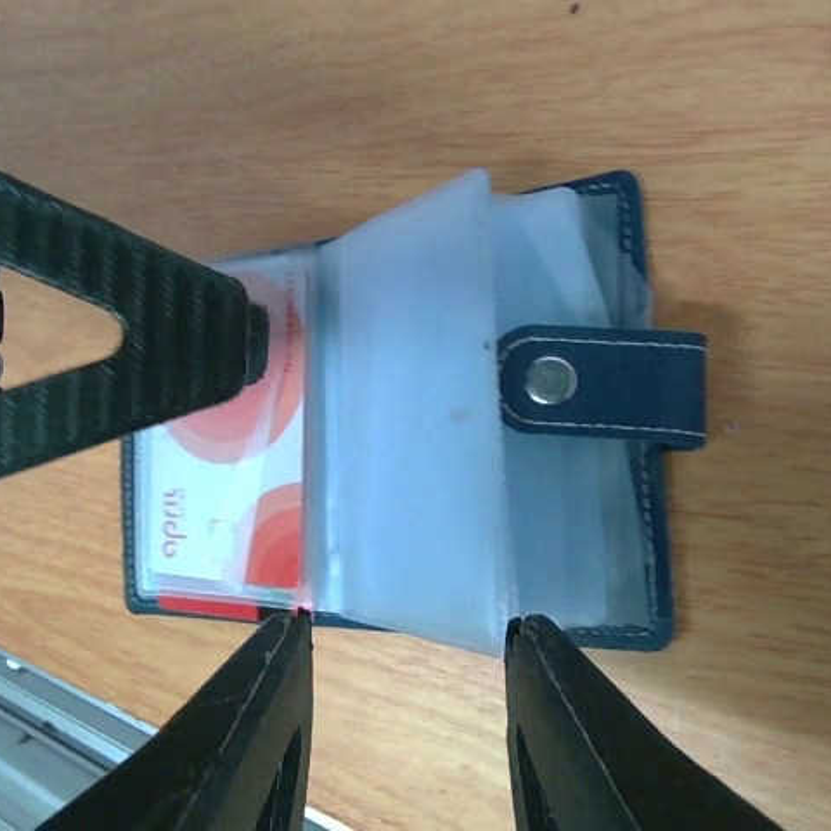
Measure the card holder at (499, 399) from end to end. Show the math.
Real size ≈ 8.8 cm
Edge pixels: (504, 196), (504, 629)
Apparent size = 629 - 196 = 433 px
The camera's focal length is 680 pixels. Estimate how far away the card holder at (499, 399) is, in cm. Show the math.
Depth = focal length · real size / apparent size = 680 · 8.8 / 433 = 13.8 cm
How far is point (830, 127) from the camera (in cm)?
13.4
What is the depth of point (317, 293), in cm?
17.7
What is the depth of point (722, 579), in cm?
13.7
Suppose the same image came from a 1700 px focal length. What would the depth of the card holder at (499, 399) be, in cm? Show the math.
Depth = focal length · real size / apparent size = 1700 · 8.8 / 433 = 34.5 cm
